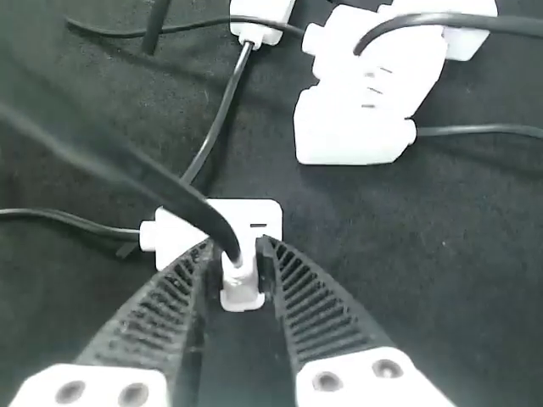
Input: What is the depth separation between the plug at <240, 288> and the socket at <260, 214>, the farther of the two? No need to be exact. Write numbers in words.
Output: thirty millimetres
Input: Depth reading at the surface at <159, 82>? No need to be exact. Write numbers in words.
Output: one hundred ninety-six millimetres
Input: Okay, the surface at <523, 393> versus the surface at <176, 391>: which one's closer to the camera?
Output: the surface at <176, 391>
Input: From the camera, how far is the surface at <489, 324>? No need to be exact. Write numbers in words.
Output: one hundred sixty-three millimetres
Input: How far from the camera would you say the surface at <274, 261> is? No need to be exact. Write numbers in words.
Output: one hundred eighteen millimetres
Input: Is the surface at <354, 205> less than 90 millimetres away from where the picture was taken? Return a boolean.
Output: false
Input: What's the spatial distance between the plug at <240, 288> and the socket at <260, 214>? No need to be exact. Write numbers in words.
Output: thirty-eight millimetres
